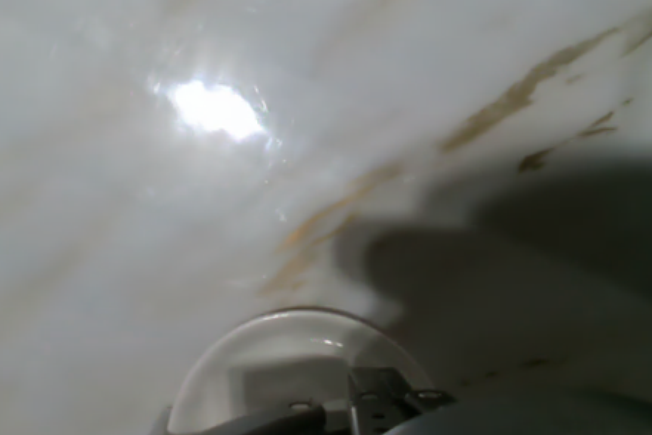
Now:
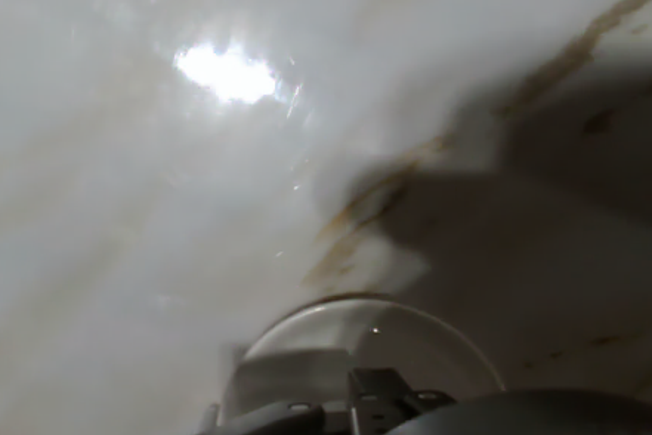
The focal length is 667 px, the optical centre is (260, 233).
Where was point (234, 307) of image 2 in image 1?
[192, 315]
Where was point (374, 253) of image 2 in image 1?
[326, 270]
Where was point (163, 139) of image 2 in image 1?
[134, 154]
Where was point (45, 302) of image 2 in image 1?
[12, 302]
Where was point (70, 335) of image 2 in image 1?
[34, 334]
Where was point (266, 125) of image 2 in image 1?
[231, 146]
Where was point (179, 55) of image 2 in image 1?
[152, 79]
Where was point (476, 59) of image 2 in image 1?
[426, 98]
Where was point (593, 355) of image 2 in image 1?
[524, 377]
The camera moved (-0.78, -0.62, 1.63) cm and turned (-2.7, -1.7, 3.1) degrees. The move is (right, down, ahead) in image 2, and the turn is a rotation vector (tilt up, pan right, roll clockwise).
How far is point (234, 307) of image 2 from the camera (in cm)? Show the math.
In image 1: (192, 315)
Lens distortion: small
Corrected for the turn = (192, 315) rotated by (2.7, 1.7, -3.1) degrees = (216, 286)
Disparity in y = 286 − 307 = -21 px
Pixels from centre = 286 − 233 = 53 px
Depth = (focal length × move down − pixels from centre × move ahead) ÷ disparity = (667 × (-0.62) − 53 × 1.63) ÷ (-21) = (-413.54 − 86.39) ÷ (-21) = -499.93 ÷ (-21) = 23.8 cm
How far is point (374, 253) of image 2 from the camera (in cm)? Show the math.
In image 1: (326, 270)
Lens distortion: small
Corrected for the turn = (326, 270) rotated by (2.7, 1.7, -3.1) degrees = (347, 234)
Disparity in x = 347 − 374 = -27 px
Pixels from centre = 347 − 260 = 87 px
Depth = (focal length × move right − pixels from centre × move ahead) ÷ disparity = (667 × (-0.78) − 87 × 1.63) ÷ (-27) = (-520.26 − 141.81) ÷ (-27) = -662.07 ÷ (-27) = 24.5 cm
